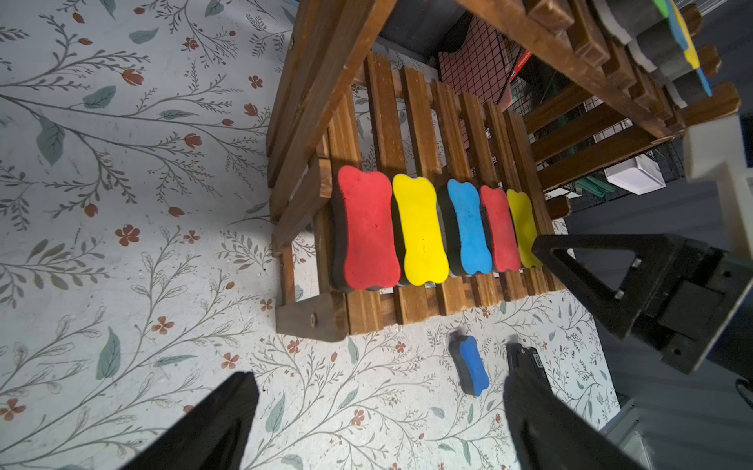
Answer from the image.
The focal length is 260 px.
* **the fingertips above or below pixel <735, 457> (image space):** above
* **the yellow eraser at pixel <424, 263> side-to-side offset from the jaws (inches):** 1.2 to the right
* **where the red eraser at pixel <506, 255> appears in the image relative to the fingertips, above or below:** above
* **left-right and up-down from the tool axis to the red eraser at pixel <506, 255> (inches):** 4.1 to the right, then 0.8 down
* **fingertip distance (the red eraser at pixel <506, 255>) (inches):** 6.3
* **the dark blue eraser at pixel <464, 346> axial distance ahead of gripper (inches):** 7.5
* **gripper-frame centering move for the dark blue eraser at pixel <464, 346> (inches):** 4.7 to the right, then 7.8 down
